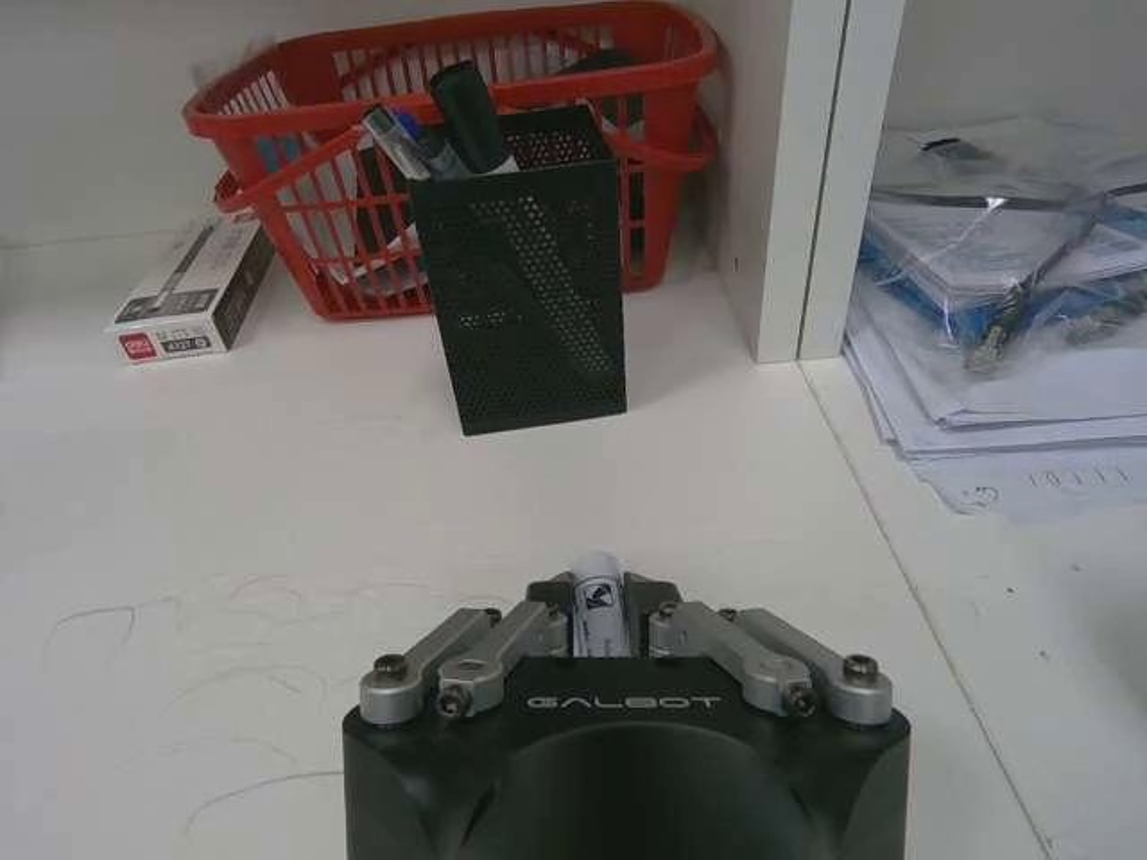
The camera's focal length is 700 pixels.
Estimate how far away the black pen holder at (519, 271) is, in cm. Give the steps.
True size: about 7.0 cm
Endpoints: (429, 286), (619, 256)
Size in pixels = sqrt((619 - 429)^2 + (286 - 256)^2) = 192 px
Distance from the camera = focal length * true size / size in pixels = 700 * 7.0 / 192 = 25.5 cm
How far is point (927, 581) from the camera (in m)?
0.224
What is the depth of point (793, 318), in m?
0.306
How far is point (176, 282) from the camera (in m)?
0.395
